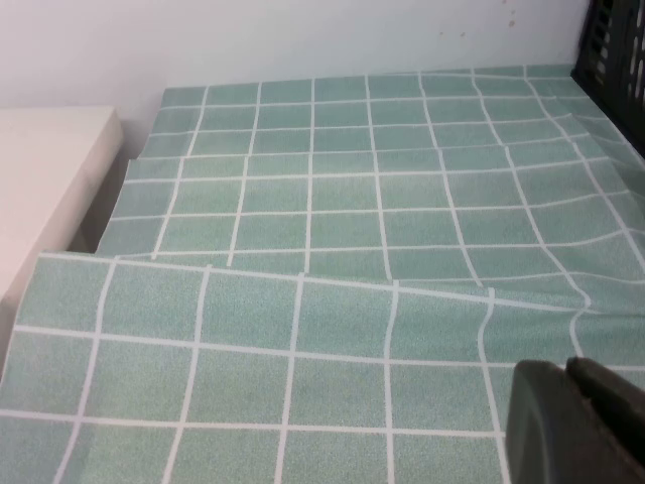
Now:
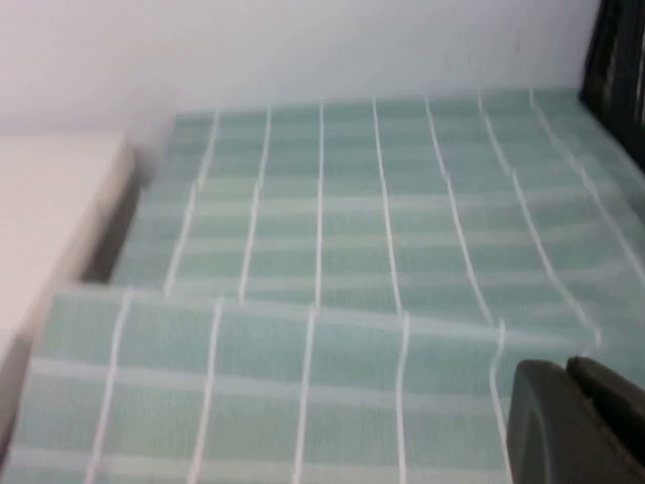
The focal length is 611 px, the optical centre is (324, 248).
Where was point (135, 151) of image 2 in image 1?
[123, 125]
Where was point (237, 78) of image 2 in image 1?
[228, 51]
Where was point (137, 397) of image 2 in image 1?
[123, 359]
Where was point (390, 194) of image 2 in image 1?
[381, 167]
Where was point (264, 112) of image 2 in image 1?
[255, 88]
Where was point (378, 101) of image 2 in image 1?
[370, 76]
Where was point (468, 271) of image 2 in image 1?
[458, 241]
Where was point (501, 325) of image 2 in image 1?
[490, 291]
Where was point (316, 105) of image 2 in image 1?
[308, 80]
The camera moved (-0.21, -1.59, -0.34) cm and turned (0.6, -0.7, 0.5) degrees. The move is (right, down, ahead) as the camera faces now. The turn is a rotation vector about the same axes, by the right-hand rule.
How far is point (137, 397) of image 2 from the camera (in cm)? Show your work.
In image 1: (123, 359)
Lens distortion: small
With the camera's turn undone = (123, 359) rotated by (-0.6, 0.7, -0.5) degrees = (132, 367)
Shift in y = 367 - 397 = -30 px
Pixels from centre = 367 - 248 = 119 px
Depth = (focal length × move down - pixels from centre × move ahead) / shift = (611 × (-1.59) - 119 × (-0.34)) / (-30) = (-971.49 - (-40.46)) / (-30) = -931.03 / (-30) = 31.0 cm
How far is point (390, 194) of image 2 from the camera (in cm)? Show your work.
In image 1: (381, 167)
Lens distortion: small
With the camera's turn undone = (381, 167) rotated by (-0.6, 0.7, -0.5) degrees = (388, 173)
Shift in y = 173 - 194 = -21 px
Pixels from centre = 173 - 248 = -75 px
Depth = (focal length × move down - pixels from centre × move ahead) / shift = (611 × (-1.59) - (-75) × (-0.34)) / (-21) = (-971.49 - 25.5) / (-21) = -996.99 / (-21) = 47.5 cm
